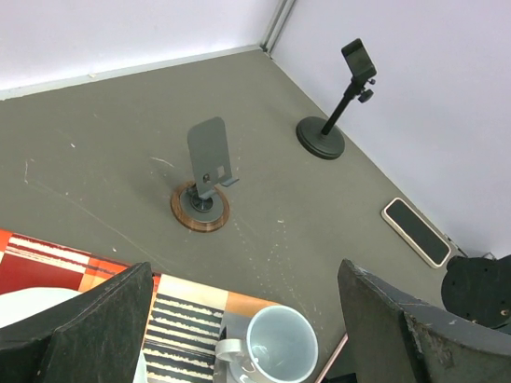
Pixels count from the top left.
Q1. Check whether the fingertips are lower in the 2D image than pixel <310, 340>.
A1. No.

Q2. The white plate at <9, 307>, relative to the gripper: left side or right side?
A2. Left, as far as I can tell.

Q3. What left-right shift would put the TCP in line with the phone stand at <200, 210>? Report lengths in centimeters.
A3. Roughly 6.6 cm left.

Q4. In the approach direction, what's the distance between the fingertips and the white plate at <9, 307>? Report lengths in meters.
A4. 0.090 m more.

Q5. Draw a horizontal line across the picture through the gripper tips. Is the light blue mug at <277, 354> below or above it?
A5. In the picture, the light blue mug at <277, 354> is below the gripper tips.

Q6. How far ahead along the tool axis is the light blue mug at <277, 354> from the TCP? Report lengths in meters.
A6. 0.085 m ahead.

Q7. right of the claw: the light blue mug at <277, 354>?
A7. Yes.

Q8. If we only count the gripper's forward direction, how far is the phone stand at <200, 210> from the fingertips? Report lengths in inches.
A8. Something like 11.6 in.

